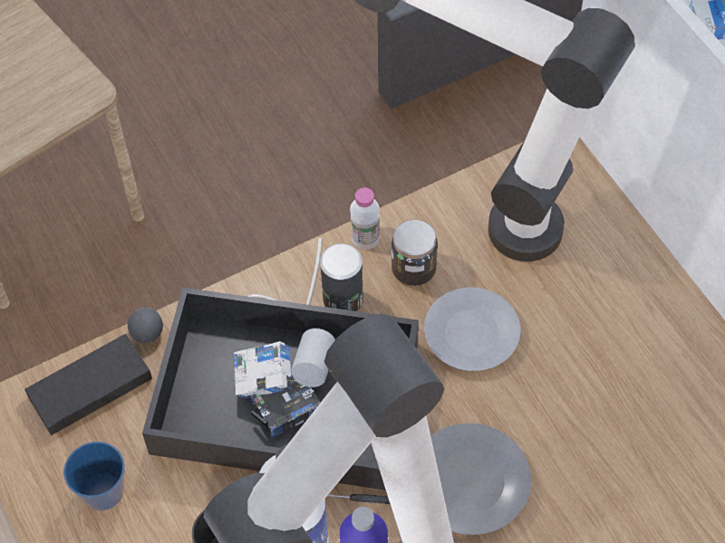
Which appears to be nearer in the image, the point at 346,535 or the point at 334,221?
the point at 346,535

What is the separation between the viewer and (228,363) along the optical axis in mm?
2316

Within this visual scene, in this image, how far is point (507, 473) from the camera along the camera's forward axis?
2.202m

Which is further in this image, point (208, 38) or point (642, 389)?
point (208, 38)

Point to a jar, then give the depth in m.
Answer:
(414, 252), 2.310 m

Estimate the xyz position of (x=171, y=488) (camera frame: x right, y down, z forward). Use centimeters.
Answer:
(-29.0, 33.0, 220.6)

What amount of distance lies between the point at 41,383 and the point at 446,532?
765 mm

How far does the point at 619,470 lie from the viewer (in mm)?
2210

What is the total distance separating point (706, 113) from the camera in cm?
212.1

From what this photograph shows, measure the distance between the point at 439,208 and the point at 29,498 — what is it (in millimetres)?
826

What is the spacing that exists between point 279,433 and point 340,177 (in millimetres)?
1390

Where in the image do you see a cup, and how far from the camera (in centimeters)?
[96,474], 221.5 centimeters

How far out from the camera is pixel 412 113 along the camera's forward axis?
11.980 feet

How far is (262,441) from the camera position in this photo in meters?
2.242

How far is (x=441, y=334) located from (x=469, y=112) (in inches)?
55.77

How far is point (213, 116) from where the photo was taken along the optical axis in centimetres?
365.7

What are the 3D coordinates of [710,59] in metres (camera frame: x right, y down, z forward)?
(0.491, -0.299, 2.045)

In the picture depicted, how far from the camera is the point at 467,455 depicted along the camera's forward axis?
87.50 inches

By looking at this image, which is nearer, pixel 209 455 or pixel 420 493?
pixel 420 493
